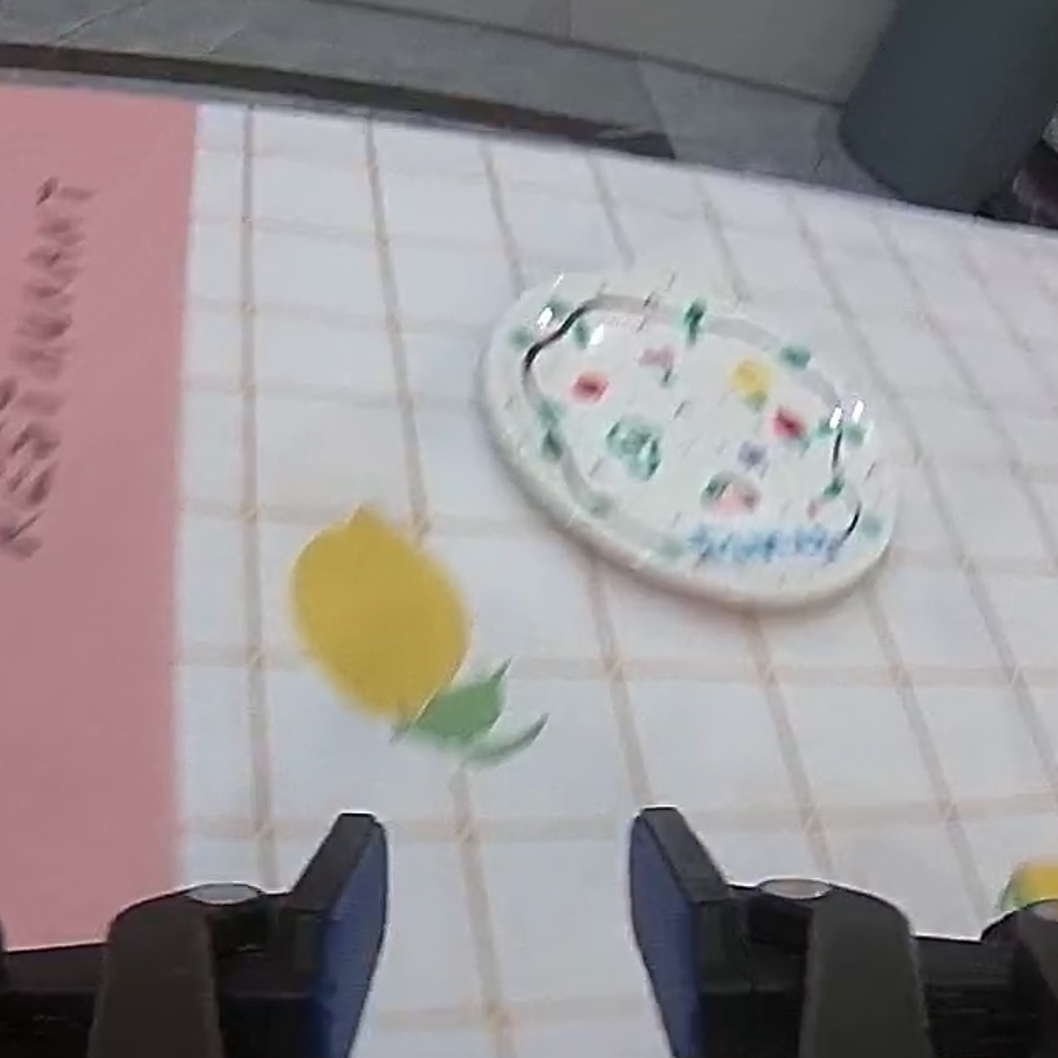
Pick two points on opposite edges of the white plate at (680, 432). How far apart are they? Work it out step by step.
Real span ≈ 14.5 cm
Edges: (494, 330), (885, 545)
Span in the image = √((885 - 494)² + (545 - 330)²) = 446 px
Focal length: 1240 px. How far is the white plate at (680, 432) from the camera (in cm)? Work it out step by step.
Depth = focal length × real span / span in the image = 1240 × 14.5 / 446 = 40.3 cm
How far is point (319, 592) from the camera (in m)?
0.324
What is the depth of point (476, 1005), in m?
0.264
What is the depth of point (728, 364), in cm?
43.3
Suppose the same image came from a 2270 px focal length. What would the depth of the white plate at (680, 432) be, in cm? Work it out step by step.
Depth = focal length × real span / span in the image = 2270 × 14.5 / 446 = 73.8 cm
